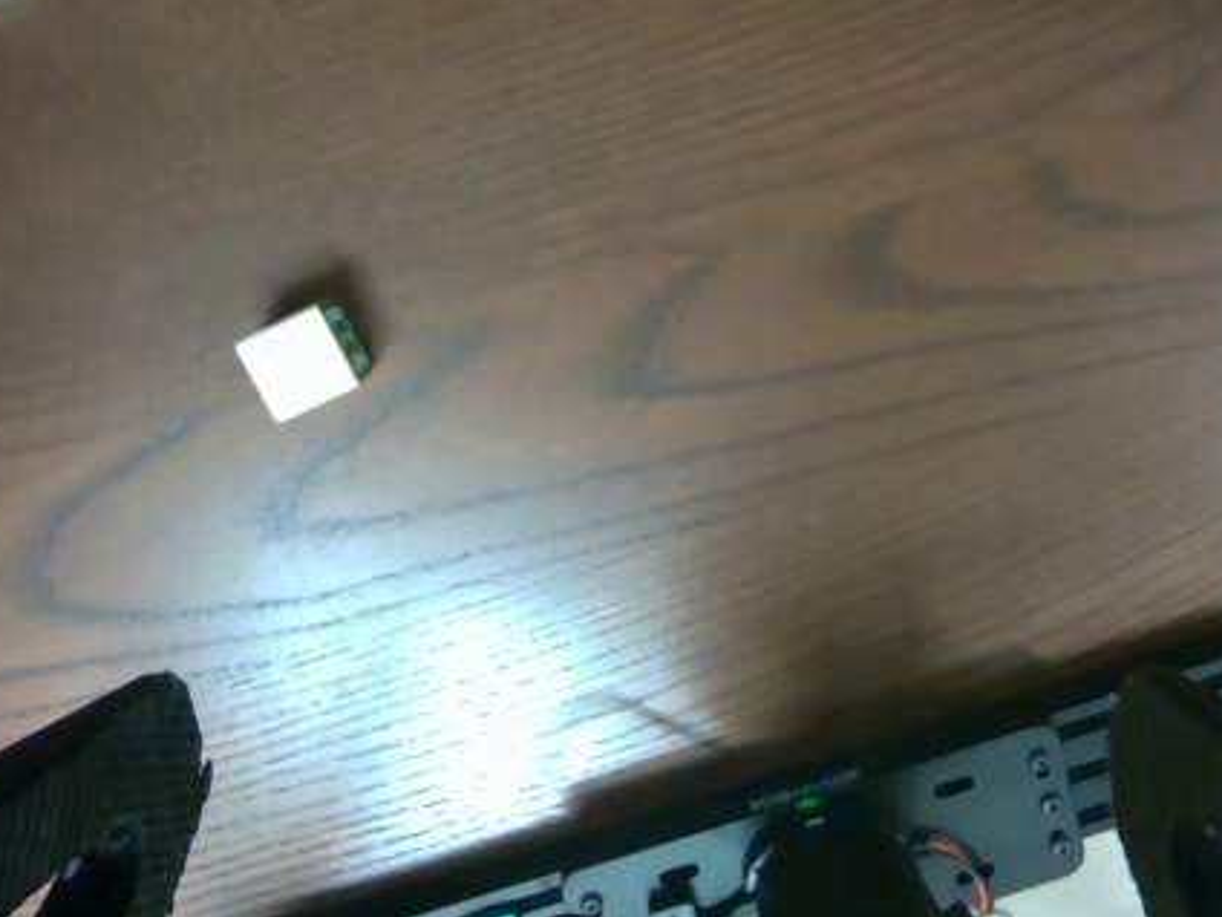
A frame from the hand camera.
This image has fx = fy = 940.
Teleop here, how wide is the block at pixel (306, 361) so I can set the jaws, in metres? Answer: Best guess: 0.04 metres.
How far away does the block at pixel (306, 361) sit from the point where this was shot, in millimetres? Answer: Close to 308 millimetres.
